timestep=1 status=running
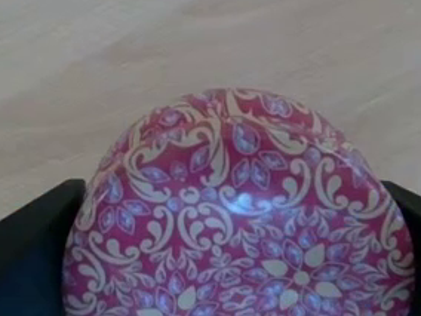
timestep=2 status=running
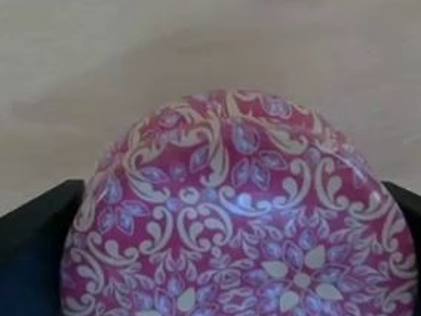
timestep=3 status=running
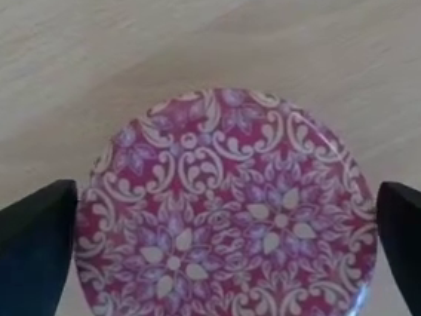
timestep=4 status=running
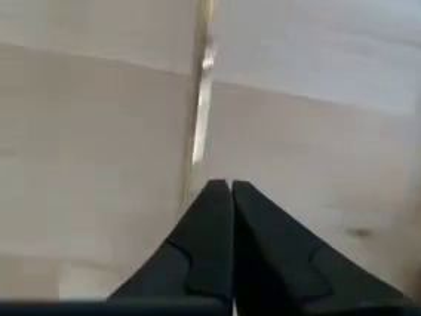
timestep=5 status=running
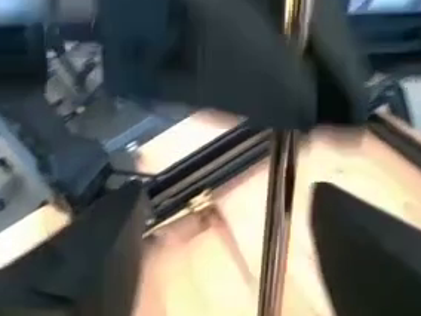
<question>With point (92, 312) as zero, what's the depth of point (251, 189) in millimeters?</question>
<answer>588mm</answer>
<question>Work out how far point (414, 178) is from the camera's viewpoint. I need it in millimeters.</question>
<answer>558mm</answer>
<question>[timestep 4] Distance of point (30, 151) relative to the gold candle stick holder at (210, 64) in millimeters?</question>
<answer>81mm</answer>
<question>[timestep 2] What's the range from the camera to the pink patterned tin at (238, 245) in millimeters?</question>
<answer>79mm</answer>
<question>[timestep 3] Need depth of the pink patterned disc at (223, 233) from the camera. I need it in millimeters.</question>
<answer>95mm</answer>
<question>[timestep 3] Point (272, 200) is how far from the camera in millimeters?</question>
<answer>94mm</answer>
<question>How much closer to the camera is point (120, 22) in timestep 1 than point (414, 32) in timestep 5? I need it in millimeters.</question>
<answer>31mm</answer>
